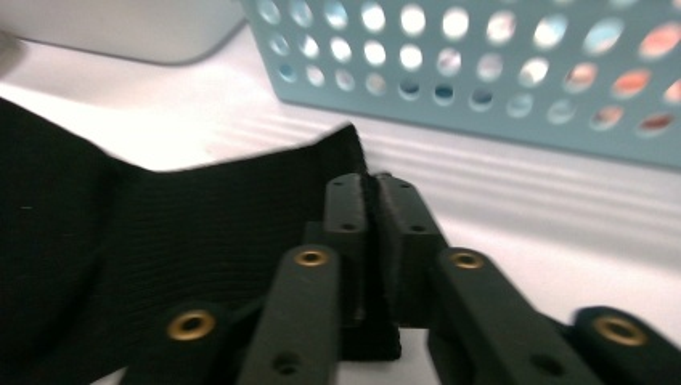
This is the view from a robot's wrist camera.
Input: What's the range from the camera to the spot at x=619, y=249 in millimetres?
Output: 124 millimeters.
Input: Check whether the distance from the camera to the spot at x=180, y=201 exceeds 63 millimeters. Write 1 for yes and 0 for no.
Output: 1
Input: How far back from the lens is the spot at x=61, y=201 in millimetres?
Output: The depth is 158 millimeters.
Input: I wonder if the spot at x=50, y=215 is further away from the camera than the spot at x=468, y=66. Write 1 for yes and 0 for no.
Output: 1
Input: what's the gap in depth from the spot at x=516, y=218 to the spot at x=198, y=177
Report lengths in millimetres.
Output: Around 30 millimeters deeper.
